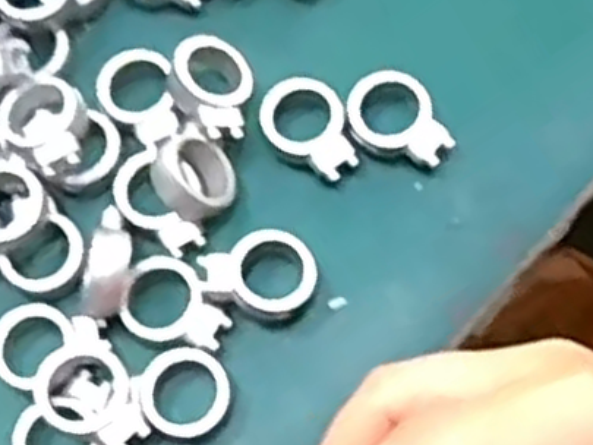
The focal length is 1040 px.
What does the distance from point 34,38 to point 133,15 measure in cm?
3.5

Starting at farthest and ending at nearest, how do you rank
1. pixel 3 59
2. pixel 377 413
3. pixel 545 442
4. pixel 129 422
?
pixel 3 59 > pixel 129 422 > pixel 377 413 > pixel 545 442

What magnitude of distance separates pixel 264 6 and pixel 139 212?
0.278 ft

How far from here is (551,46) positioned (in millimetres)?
347

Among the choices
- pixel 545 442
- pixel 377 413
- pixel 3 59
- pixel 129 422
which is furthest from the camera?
pixel 3 59

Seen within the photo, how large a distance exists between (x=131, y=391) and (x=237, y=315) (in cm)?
3.9

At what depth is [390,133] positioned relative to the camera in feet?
1.069

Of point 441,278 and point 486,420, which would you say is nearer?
point 486,420

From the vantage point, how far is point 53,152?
1.040 feet

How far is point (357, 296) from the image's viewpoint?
1.043ft

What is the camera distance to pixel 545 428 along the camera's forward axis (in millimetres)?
230

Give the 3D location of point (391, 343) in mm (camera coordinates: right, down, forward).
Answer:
(29, 37, 314)

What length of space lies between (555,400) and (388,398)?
44mm

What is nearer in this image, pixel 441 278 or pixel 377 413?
pixel 377 413

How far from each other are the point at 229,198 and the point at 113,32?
0.077m

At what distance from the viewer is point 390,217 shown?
1.069ft

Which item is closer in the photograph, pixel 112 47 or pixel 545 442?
pixel 545 442

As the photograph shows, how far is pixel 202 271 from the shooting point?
310mm

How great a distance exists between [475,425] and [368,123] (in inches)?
4.84

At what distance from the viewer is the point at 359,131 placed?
1.070ft

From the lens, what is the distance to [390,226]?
1.067ft

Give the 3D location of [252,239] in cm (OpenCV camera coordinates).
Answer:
(-1.3, 0.5, 31.1)

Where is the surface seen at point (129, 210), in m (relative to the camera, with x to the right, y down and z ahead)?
(-0.051, -0.004, 0.320)
